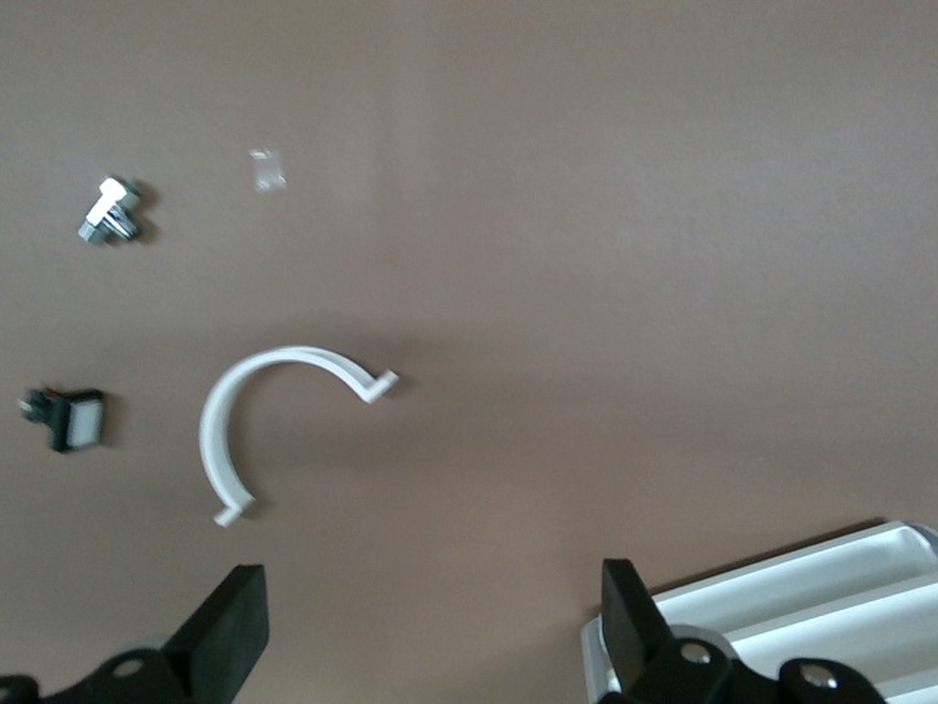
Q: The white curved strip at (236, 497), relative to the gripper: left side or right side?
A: Left.
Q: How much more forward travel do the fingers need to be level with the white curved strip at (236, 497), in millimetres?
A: 308 millimeters.
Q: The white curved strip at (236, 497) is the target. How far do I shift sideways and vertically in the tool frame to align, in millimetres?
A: Left by 191 millimeters; down by 83 millimeters.
